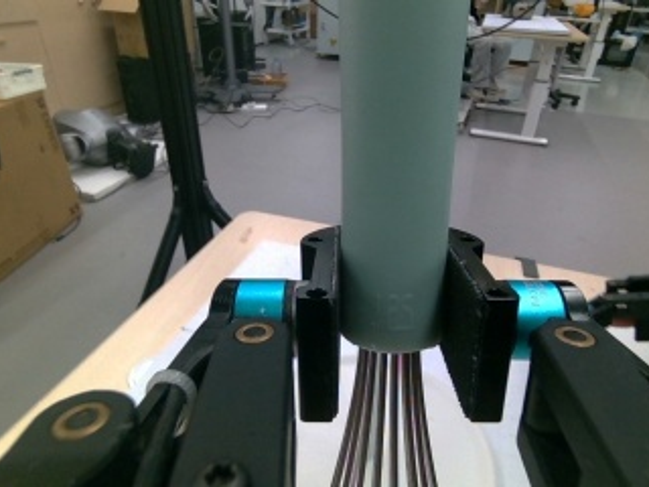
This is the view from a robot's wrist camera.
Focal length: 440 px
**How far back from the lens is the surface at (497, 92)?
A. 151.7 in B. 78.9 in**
A. 151.7 in

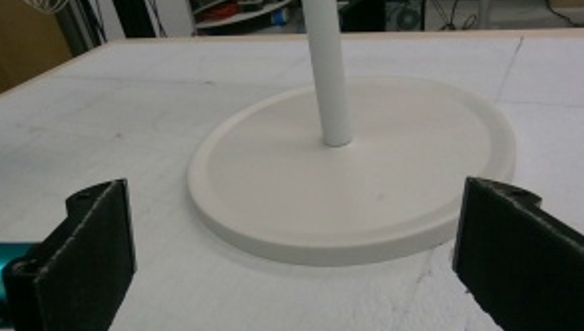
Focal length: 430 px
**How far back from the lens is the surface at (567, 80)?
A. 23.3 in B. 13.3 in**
B. 13.3 in

